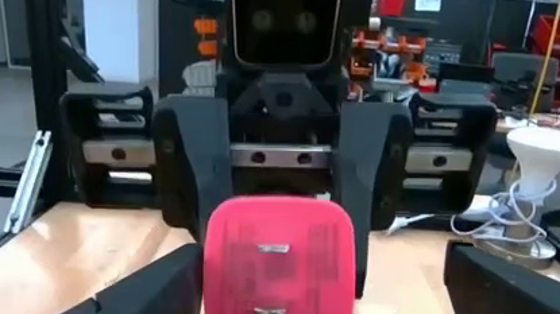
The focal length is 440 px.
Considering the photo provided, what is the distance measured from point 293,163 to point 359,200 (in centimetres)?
5.2

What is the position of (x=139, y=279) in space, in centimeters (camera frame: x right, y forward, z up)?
(-2.6, 8.0, -2.3)

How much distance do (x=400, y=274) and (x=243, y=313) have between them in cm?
47.2

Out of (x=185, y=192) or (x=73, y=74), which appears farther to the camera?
(x=73, y=74)

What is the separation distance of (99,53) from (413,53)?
3.971 m

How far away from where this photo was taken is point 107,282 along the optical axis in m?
0.457

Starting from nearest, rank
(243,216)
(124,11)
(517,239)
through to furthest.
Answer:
(243,216)
(517,239)
(124,11)

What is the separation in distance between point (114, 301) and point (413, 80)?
7.500ft

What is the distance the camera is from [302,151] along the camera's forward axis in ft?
0.610

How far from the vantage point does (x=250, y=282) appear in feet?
0.301

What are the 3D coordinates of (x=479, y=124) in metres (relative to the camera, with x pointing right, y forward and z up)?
(0.085, 0.186, 0.014)

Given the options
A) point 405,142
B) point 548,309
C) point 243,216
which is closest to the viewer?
point 548,309

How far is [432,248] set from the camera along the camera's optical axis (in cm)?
59.9

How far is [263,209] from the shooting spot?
97mm

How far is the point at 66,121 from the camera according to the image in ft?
0.583

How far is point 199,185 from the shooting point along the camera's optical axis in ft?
0.486

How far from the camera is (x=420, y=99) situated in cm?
18.2

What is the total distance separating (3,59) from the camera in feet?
16.974

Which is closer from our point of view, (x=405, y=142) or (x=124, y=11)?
(x=405, y=142)

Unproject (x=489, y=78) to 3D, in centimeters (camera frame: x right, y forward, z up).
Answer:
(104.9, 220.3, 39.0)

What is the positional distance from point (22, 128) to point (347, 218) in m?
3.899

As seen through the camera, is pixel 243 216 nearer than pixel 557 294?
No

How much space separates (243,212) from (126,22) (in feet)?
17.345
